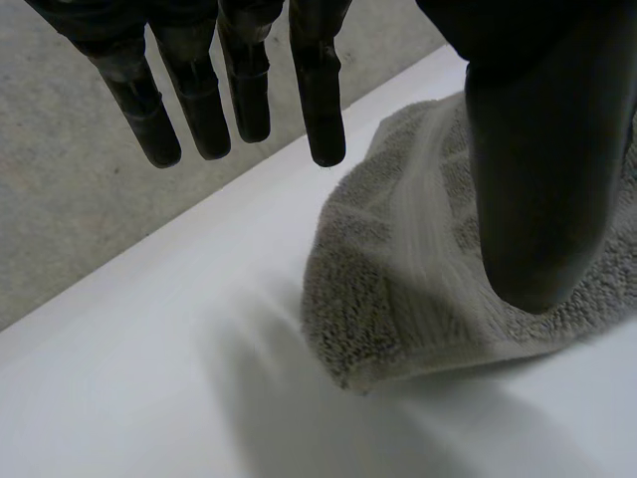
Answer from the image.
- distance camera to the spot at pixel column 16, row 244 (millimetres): 505
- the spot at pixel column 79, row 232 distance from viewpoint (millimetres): 536
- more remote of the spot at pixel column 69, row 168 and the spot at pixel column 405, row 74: spot at pixel column 405, row 74
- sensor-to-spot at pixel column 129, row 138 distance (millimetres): 542
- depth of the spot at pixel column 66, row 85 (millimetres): 494
